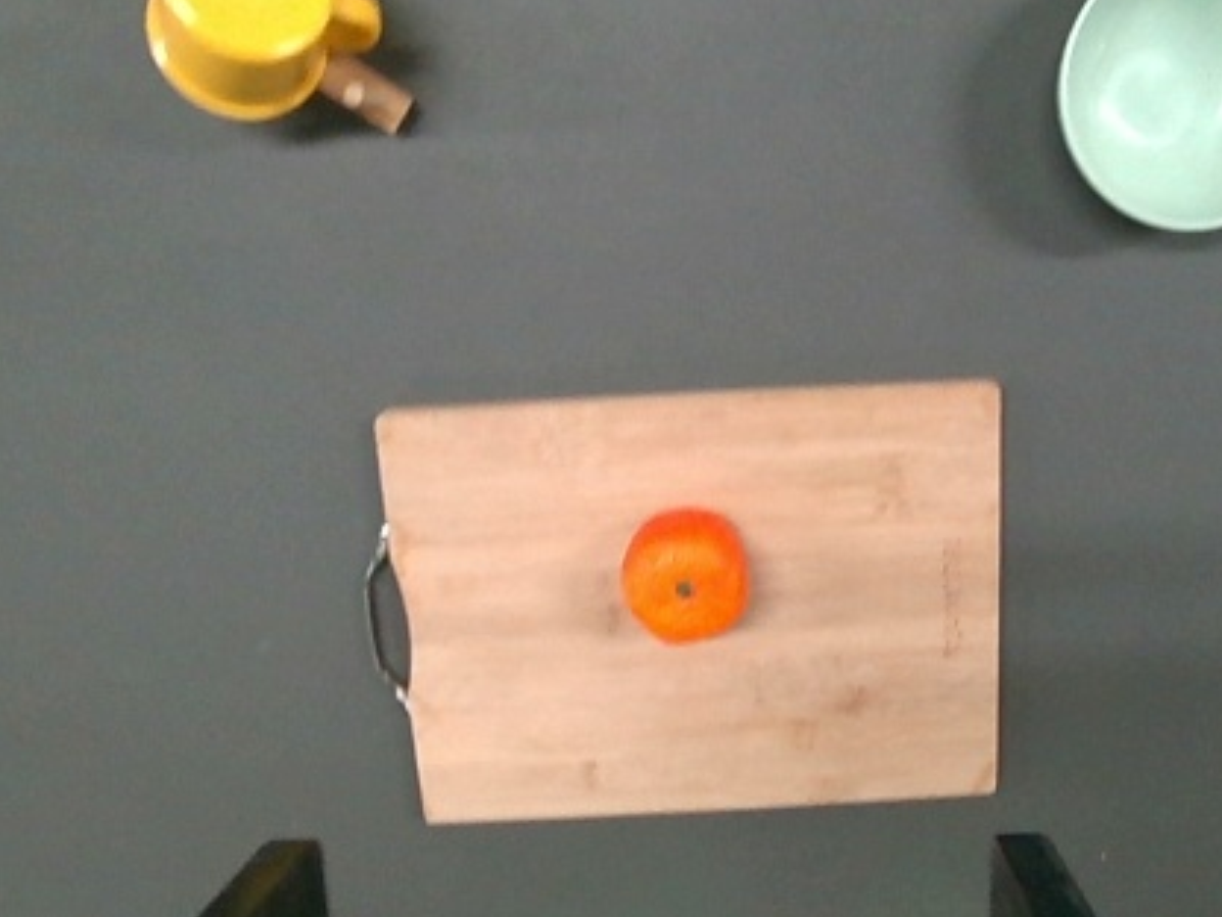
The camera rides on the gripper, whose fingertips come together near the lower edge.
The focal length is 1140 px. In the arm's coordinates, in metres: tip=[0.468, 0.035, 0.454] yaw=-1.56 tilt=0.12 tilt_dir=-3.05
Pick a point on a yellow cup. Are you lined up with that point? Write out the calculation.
Yellow cup: at (245, 13)
Spot straight below the gripper: (706, 426)
Error right in the picture ≈ -0.182 m
Error up in the picture ≈ 0.192 m
Picture right, in the arm's axes = (cos(yaw), sin(yaw)) = (cos(-1.56), sin(-1.56)) = (0.011, -1.000)
Picture up, in the arm's axes = (-sin(yaw), cos(yaw)) = (1.000, 0.011)
Move = error right × picture right + error up × picture up = -0.182 × (0.011, -1.000) + 0.192 × (1.000, 0.011) = (0.190, 0.184) m
Target = tip + move = (0.468, 0.035) + (0.190, 0.184) = (0.658, 0.219) m
Distance to move = √(0.190² + 0.184²) = 0.264 m
Lined up (within 0.02 m)? 0.264 ≥ 0.02, so no
